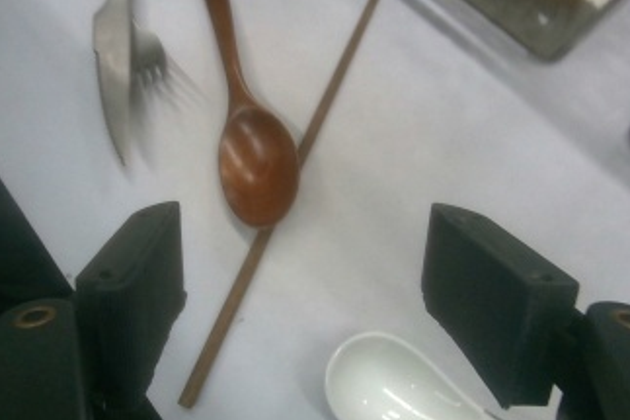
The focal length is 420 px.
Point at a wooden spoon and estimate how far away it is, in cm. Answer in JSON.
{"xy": [258, 149], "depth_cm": 20.6}
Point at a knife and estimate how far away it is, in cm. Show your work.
Position in the image: (112, 20)
Opposite edges: (98, 65), (129, 65)
Span in the image = 129 − 98 = 31 px
Real span ≈ 1.7 cm
Distance from the camera = focal length × real span / span in the image = 420 × 1.7 / 31 = 23.0 cm
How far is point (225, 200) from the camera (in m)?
0.22
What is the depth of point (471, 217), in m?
0.09
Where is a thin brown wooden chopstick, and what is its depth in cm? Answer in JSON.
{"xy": [188, 397], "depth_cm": 19.5}
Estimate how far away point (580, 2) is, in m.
0.23
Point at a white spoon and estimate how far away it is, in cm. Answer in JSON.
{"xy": [391, 395], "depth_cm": 18.8}
